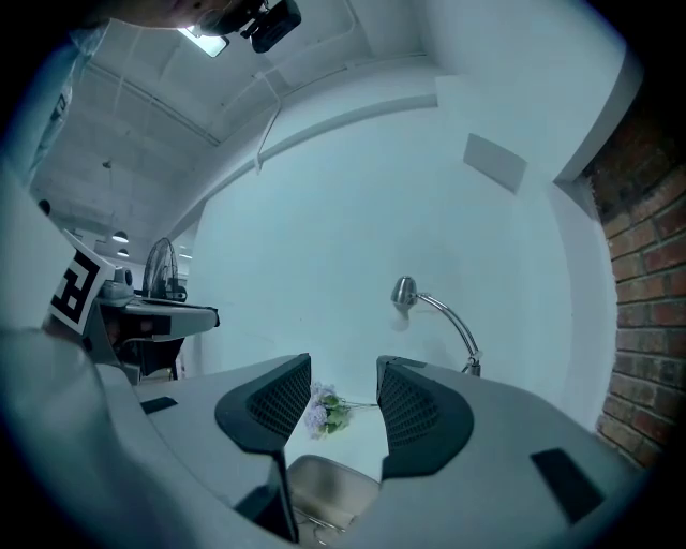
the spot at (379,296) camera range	51.7 cm.
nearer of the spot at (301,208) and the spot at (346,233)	The spot at (346,233).
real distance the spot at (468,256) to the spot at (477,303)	14.6 cm.
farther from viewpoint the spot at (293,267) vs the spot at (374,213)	The spot at (293,267).
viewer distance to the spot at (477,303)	39.3 cm.
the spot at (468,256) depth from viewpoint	42.6 cm.
